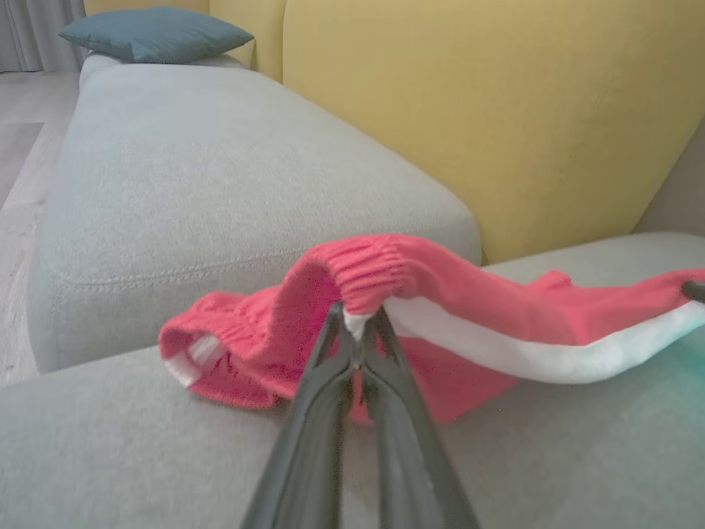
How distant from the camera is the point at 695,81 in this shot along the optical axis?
462mm

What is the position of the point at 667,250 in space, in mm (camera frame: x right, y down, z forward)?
(397, -19, 438)

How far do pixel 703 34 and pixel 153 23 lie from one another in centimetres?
141.9

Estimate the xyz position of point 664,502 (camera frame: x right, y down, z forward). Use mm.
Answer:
(147, 112, 154)

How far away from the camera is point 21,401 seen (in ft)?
0.596

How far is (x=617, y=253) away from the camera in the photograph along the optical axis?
41.3 cm

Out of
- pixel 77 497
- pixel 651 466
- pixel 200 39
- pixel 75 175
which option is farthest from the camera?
pixel 200 39

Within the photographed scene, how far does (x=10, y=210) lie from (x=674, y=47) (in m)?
1.465

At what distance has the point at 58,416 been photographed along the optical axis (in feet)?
0.573

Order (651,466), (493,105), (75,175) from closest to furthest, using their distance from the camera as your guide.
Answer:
(651,466)
(75,175)
(493,105)

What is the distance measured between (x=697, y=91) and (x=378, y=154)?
0.462 meters

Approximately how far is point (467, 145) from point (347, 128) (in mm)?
277

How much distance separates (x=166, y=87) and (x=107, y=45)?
53.2 cm

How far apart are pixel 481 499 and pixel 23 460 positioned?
20.8 cm

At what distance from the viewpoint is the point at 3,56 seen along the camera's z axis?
2.339 metres

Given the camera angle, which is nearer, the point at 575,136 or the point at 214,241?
the point at 214,241

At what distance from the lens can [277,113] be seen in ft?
2.398

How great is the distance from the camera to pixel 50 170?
1.220 m

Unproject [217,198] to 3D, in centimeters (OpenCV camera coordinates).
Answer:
(-15.3, -7.4, 40.8)

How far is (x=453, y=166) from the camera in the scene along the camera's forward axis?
615 millimetres

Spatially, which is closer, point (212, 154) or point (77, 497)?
point (77, 497)

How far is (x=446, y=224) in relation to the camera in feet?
1.619
